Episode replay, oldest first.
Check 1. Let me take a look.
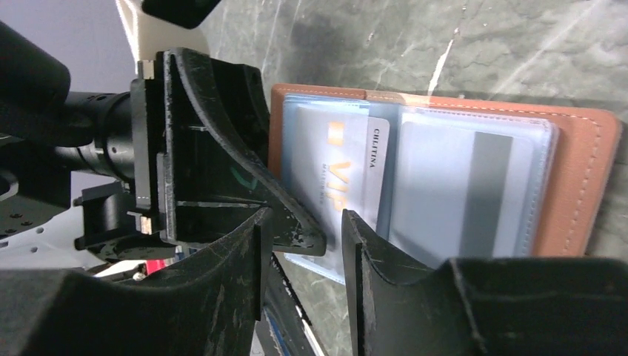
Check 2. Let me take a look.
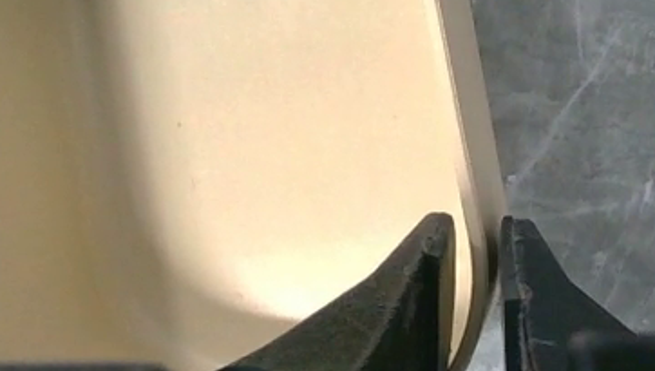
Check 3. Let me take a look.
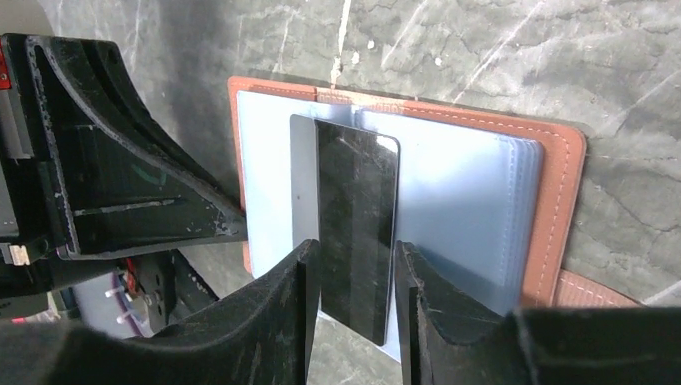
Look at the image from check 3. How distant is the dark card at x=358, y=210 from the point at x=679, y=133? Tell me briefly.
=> Looks like 0.101 m.
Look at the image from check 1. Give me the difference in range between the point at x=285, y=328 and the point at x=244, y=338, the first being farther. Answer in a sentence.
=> The point at x=285, y=328 is 0.205 m farther back.
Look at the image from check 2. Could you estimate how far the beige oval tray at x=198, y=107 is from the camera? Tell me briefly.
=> Looks like 0.193 m.
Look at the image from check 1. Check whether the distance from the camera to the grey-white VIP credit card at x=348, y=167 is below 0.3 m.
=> yes
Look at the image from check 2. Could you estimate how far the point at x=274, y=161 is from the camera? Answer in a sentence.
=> The depth is 0.188 m.
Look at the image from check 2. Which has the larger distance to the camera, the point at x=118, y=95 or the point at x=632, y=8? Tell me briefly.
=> The point at x=118, y=95.
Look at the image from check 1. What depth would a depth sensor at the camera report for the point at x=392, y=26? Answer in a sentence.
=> The camera is 0.149 m from the point at x=392, y=26.
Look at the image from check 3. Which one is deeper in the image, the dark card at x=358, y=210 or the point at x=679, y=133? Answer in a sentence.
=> The dark card at x=358, y=210 is further away.
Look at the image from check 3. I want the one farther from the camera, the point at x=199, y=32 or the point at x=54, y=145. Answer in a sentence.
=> My answer is the point at x=199, y=32.
